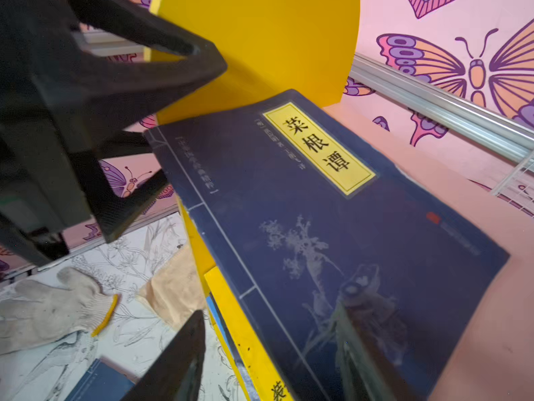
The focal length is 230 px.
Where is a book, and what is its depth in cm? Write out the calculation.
Pixel: (319, 227)
Endpoints: (150, 129), (448, 359)
Apparent size = √((448 - 150)² + (359 - 129)²) = 376 px
Physical size ≈ 19.6 cm
Distance from the camera = focal length × physical size / apparent size = 230 × 19.6 / 376 = 12.0 cm
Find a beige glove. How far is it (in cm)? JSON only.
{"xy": [62, 311], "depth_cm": 44.8}
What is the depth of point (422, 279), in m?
0.114
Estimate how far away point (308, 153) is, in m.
0.159
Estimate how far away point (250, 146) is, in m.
0.158
